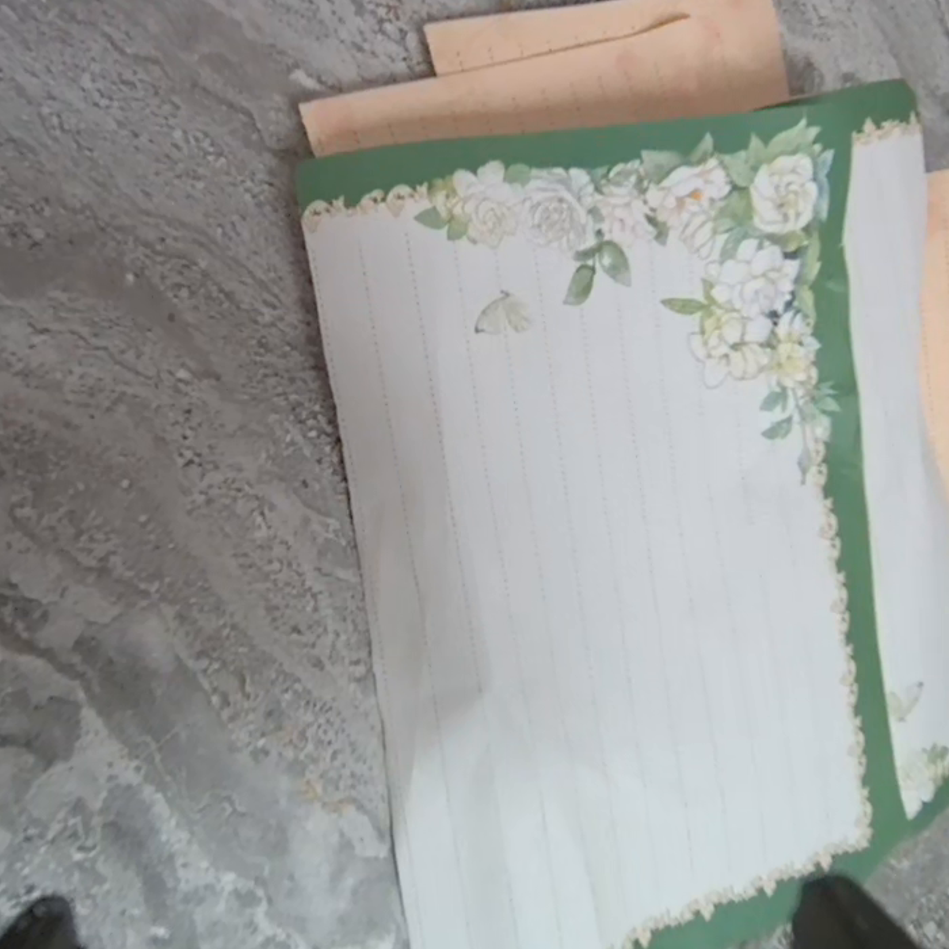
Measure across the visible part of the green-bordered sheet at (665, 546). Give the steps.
Real size ≈ 16.7 cm
Endpoints: (604, 128), (724, 948)
Size in pixels = sqrt((724 - 604)^2 + (948 - 128)^2) = 829 px
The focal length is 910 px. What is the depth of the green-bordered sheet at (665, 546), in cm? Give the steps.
Depth = focal length * real size / size in pixels = 910 * 16.7 / 829 = 18.3 cm
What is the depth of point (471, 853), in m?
0.18
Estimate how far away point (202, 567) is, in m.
0.17
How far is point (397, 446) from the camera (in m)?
0.18
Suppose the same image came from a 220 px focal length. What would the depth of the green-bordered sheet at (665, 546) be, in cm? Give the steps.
Depth = focal length * real size / size in pixels = 220 * 16.7 / 829 = 4.4 cm
